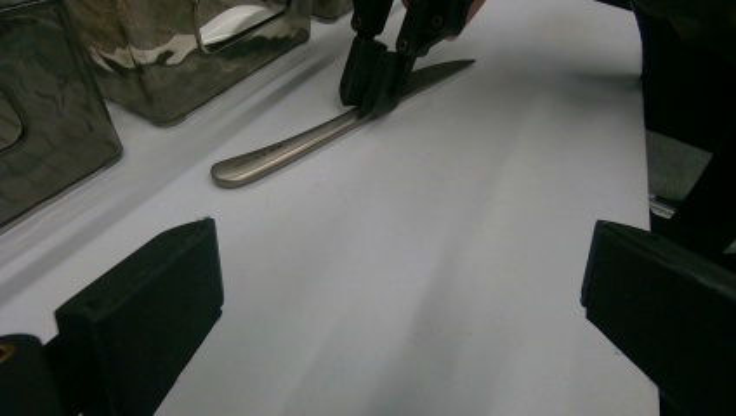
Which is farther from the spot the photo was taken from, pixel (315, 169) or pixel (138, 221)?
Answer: Pixel (315, 169)
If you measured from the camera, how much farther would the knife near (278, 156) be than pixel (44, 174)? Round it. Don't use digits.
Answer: Two inches
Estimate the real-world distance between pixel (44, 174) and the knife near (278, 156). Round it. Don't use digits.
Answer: Four inches
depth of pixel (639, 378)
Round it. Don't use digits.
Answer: Six inches
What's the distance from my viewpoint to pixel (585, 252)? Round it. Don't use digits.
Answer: Eight inches
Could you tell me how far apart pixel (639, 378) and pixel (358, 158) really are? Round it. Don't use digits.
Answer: Seven inches
